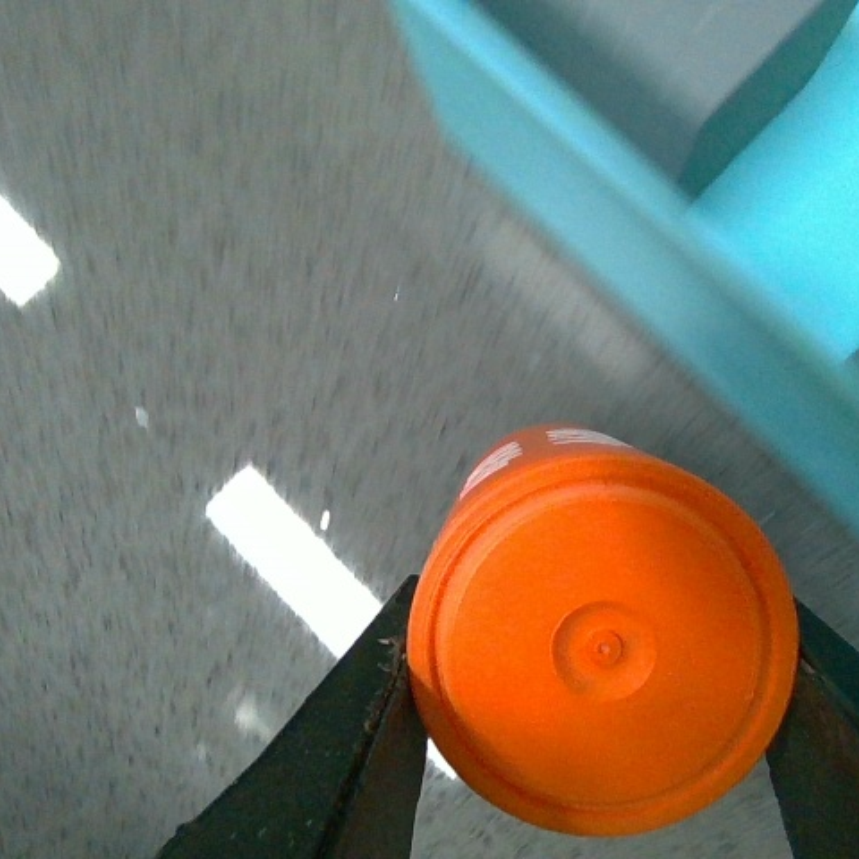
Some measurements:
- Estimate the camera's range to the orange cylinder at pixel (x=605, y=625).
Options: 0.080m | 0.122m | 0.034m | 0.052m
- 0.080m
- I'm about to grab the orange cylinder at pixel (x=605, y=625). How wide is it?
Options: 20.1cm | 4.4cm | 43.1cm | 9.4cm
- 4.4cm
